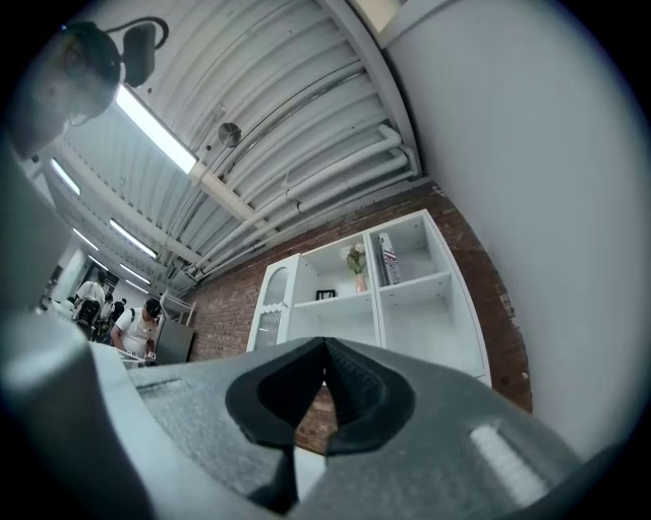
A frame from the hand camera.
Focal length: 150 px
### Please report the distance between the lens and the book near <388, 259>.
0.60 meters

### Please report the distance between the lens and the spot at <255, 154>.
1.34 meters

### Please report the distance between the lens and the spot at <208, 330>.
1.81 meters

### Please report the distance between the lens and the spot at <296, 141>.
1.25 meters

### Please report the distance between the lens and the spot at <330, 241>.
1.39 meters

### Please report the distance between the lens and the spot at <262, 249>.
2.05 meters

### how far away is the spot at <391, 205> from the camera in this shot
1.21 meters

